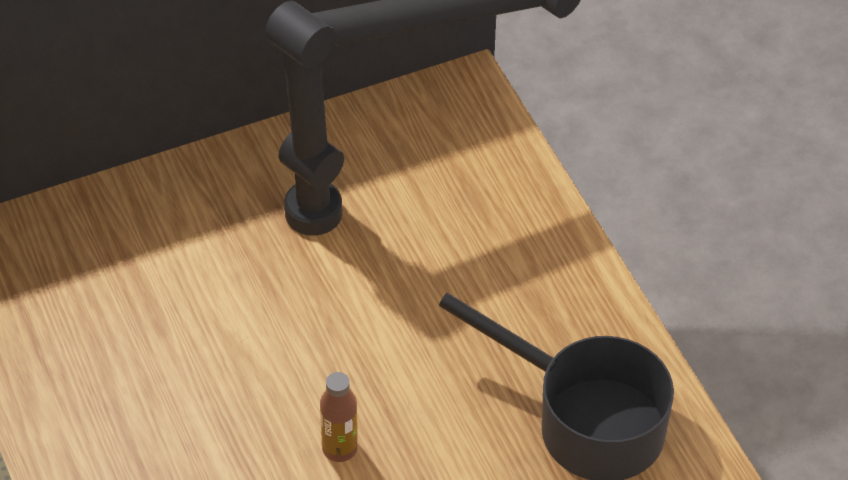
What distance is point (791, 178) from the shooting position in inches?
172.84

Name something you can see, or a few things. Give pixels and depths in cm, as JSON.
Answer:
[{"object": "bottle", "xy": [338, 419], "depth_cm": 304.8}]

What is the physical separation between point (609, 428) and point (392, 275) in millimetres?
390

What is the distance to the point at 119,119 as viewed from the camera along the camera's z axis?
3.374 metres

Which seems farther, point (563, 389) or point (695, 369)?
point (695, 369)

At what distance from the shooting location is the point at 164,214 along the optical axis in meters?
3.388

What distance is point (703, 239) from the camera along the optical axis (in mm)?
4296

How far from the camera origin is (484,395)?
3.193 metres

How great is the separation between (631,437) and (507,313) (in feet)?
0.862

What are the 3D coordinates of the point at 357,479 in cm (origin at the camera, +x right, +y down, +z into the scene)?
(-8.7, 31.3, 310.6)

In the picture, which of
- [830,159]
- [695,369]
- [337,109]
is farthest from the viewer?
[830,159]

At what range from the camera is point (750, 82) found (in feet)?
14.903

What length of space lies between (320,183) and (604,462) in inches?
22.25

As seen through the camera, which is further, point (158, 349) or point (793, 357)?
point (793, 357)

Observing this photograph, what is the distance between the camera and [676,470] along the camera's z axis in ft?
10.234

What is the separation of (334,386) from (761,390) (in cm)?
127.4

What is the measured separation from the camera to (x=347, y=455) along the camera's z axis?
3.116 metres

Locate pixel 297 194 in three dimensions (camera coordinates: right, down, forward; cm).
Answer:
(-17.8, -6.4, 333.7)
